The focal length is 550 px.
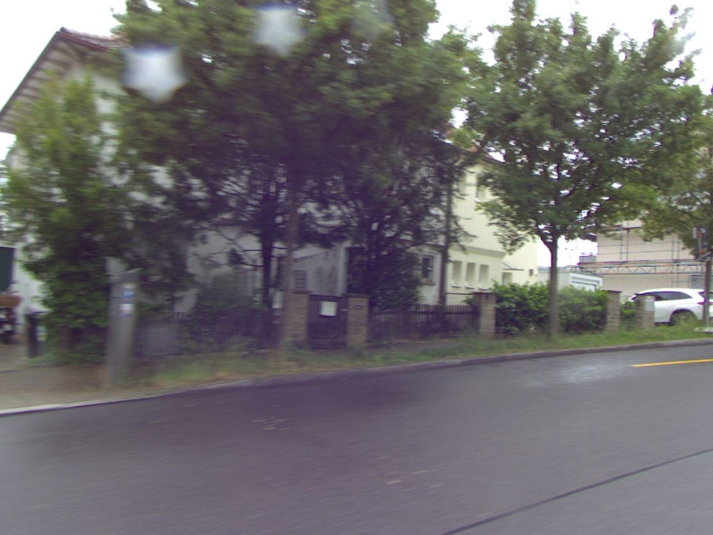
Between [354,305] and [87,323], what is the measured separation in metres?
6.24

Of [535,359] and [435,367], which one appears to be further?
[535,359]

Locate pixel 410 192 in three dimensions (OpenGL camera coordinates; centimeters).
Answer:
(116, 161, -1222)

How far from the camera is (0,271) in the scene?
44.8 feet

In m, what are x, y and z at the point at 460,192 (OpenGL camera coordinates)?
(2.73, 1.90, -14.70)

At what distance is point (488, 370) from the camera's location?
341 inches

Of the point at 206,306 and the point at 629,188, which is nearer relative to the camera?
the point at 206,306

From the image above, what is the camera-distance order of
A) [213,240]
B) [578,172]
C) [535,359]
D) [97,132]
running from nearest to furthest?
1. [535,359]
2. [97,132]
3. [578,172]
4. [213,240]

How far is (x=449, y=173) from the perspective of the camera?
11740mm

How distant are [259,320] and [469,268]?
8624 millimetres

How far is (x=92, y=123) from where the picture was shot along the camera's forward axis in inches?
385

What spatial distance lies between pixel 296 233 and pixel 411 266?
6.39m

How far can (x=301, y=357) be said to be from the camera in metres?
9.04

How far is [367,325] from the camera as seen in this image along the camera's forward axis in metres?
14.0

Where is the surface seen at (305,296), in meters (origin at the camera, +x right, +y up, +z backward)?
(-1.23, -0.66, -13.05)

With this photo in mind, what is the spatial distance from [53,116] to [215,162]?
8.85 feet

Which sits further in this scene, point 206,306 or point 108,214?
point 206,306

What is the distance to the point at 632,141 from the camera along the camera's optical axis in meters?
10.8

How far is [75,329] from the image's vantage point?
995 cm

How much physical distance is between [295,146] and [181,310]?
695 centimetres

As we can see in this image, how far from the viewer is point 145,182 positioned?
9997 mm

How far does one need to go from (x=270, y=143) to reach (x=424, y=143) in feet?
20.1

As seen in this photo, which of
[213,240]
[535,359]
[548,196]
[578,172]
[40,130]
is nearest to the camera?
[40,130]
